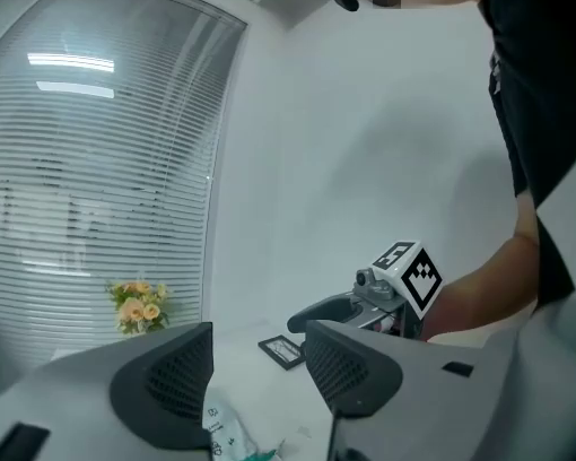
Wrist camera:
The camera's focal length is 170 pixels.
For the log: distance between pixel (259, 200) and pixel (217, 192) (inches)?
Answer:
roughly 7.1 inches
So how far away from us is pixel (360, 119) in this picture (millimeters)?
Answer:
roughly 527 millimeters
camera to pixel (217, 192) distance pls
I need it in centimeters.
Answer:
roughly 57.0 centimeters
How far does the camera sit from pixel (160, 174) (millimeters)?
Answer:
roughly 440 millimeters
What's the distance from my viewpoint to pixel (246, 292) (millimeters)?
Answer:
roughly 651 millimeters
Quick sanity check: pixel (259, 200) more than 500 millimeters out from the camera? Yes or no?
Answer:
yes
